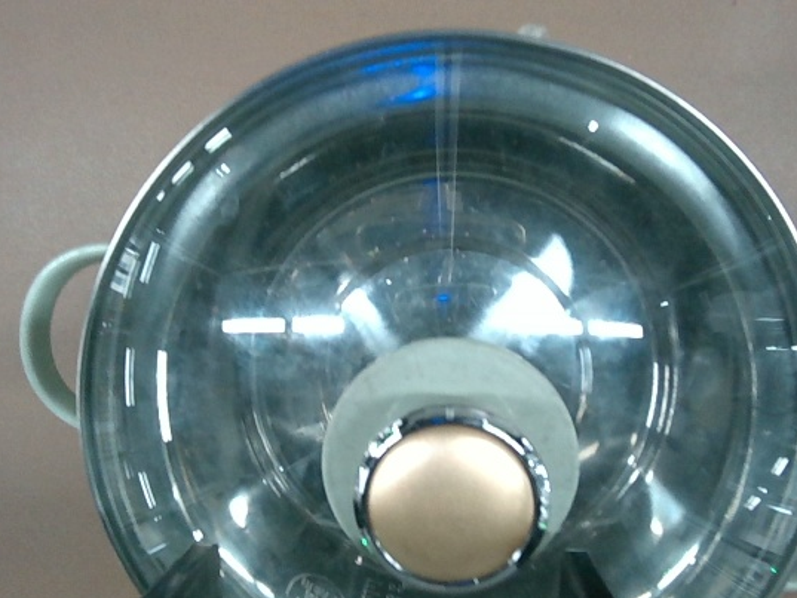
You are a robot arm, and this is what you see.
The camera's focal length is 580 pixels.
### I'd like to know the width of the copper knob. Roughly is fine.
I'd estimate 4cm.

